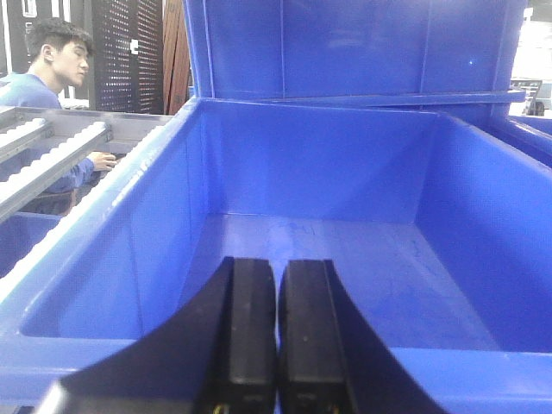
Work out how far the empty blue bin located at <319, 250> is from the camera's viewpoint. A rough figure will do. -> In this image, the depth of the empty blue bin located at <319, 250> is roughly 56 centimetres.
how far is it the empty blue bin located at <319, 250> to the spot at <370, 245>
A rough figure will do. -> The vector from the empty blue bin located at <319, 250> to the spot at <370, 245> has a length of 7 centimetres.
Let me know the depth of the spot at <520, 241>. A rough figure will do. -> The distance from the camera to the spot at <520, 241> is 39 centimetres.
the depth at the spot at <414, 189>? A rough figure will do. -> Relative to the camera, the spot at <414, 189> sits at a depth of 62 centimetres.
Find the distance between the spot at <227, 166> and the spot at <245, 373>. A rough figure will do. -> The spot at <227, 166> and the spot at <245, 373> sit about 55 centimetres from each other.
